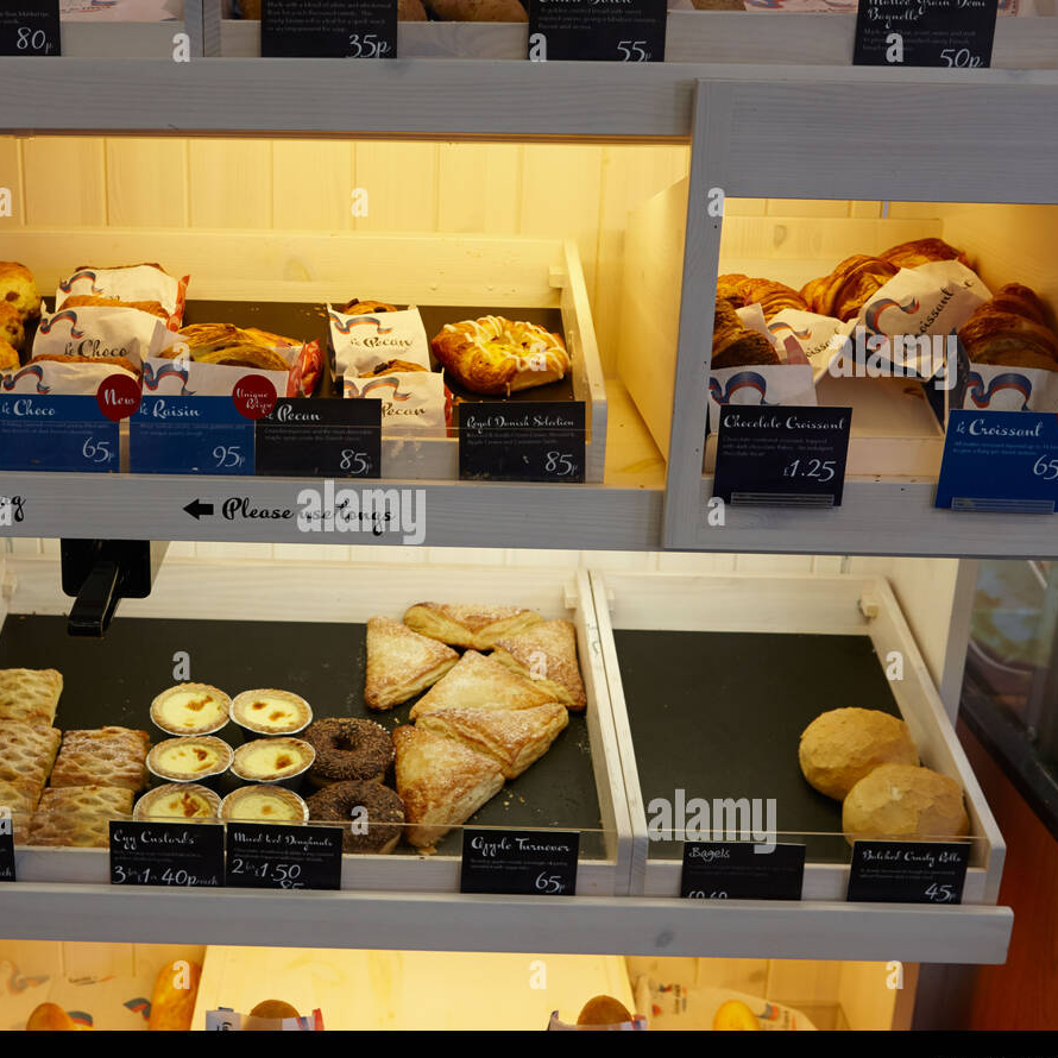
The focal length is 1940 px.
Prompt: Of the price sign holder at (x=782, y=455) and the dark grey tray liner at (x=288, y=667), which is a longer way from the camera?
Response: The dark grey tray liner

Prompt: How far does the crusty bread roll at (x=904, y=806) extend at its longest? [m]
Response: 0.10 m

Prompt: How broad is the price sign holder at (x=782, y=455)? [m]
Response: 0.10 m

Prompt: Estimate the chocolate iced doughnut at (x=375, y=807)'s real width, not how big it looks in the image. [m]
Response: 0.08 m

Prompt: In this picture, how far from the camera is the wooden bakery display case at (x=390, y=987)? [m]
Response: 1.90 m

